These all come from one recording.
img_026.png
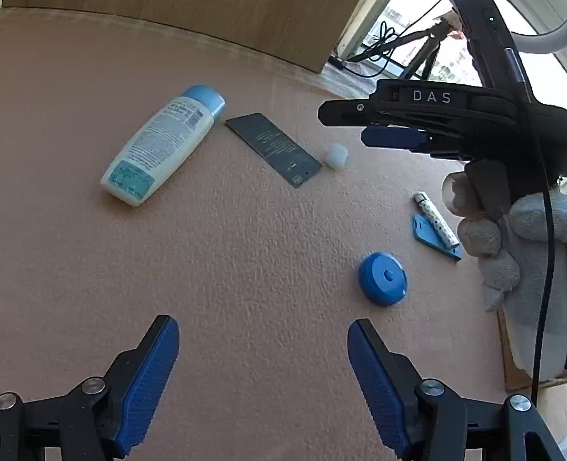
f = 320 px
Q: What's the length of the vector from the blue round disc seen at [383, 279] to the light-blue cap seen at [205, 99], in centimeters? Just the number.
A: 22.9
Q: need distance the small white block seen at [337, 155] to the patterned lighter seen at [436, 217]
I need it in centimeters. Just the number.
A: 14.2
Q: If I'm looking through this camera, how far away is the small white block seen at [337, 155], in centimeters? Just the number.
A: 33.9
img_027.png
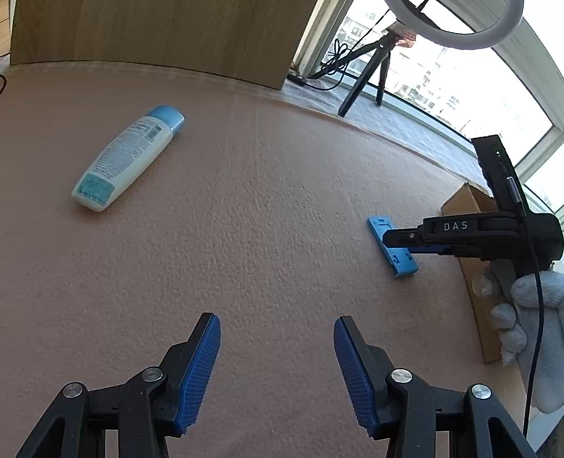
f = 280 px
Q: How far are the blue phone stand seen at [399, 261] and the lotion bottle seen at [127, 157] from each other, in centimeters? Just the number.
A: 28.6
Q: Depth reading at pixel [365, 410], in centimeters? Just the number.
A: 6.8
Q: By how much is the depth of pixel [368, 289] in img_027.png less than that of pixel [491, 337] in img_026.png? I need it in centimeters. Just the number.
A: 6.6
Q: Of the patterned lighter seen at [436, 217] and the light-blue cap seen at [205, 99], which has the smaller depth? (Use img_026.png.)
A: light-blue cap
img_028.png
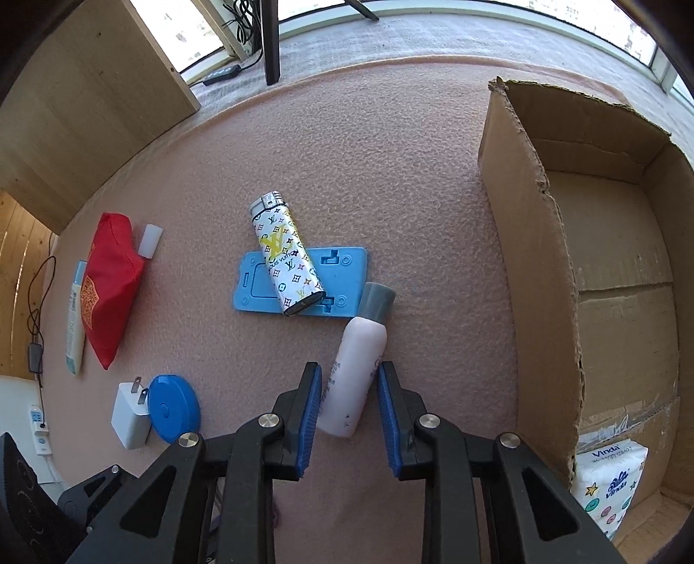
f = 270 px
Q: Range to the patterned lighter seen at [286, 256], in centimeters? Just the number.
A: 13.2
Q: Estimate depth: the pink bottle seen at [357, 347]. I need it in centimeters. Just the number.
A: 11.5
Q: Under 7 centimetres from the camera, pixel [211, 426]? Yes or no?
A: No.
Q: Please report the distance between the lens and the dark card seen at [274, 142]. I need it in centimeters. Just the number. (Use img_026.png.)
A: 32.5
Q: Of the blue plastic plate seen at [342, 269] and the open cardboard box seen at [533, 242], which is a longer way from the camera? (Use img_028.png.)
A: blue plastic plate
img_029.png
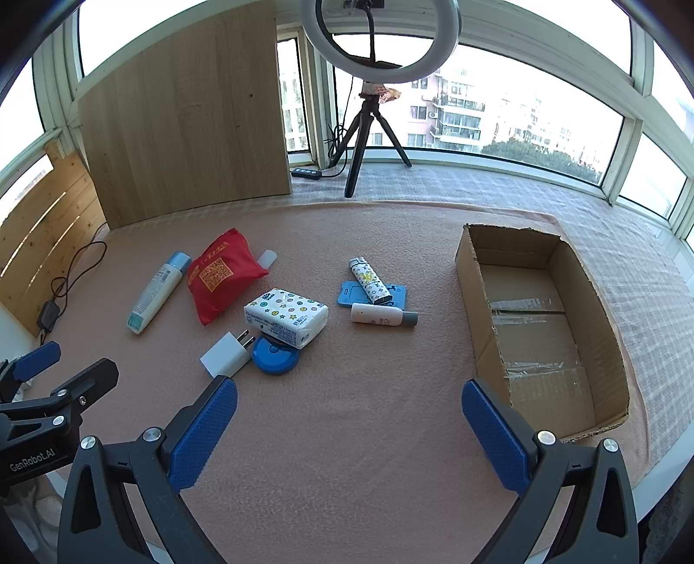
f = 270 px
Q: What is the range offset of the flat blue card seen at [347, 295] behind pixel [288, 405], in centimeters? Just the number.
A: 7.1
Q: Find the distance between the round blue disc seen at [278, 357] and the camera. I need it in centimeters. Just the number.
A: 26.1
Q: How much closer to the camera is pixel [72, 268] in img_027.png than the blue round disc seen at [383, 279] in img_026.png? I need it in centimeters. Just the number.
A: 10.4
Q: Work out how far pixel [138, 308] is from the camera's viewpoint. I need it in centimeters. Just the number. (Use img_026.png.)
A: 19.1
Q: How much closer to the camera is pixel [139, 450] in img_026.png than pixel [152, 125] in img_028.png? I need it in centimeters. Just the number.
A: 8.3
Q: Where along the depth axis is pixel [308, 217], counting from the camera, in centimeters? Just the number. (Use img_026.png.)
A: 29.1
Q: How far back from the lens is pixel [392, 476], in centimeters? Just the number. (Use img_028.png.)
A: 11.4
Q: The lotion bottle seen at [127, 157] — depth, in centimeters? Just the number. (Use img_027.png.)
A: 21.8
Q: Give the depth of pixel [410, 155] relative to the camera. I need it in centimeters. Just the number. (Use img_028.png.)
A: 14.7
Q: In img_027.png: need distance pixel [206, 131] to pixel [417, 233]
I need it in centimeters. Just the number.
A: 25.5
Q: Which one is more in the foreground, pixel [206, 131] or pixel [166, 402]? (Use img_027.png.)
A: pixel [166, 402]
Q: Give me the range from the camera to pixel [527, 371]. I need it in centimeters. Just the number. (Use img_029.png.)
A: 23.9
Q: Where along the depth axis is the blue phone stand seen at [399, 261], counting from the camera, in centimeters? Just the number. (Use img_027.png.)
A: 28.1
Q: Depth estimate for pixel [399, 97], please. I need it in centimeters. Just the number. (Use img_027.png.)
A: 63.3
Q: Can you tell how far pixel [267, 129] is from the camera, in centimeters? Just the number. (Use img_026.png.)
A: 33.1
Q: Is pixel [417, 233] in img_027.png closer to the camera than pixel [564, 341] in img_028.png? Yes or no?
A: No.
